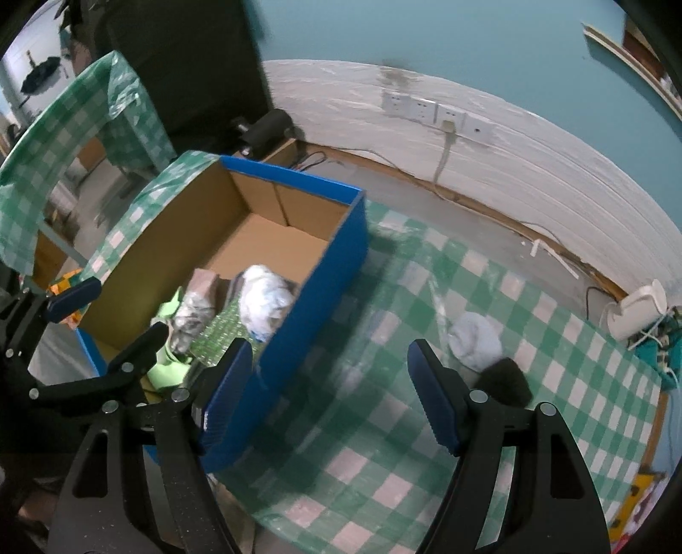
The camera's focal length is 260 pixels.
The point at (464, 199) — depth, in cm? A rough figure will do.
79 cm.

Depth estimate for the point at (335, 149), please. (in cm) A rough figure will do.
Its depth is about 96 cm.

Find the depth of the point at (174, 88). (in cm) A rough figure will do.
About 54 cm from the camera.

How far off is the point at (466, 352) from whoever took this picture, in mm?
232 mm, roughly.

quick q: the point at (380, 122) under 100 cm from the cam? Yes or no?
yes

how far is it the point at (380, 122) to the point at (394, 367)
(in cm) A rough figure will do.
78 cm or so.

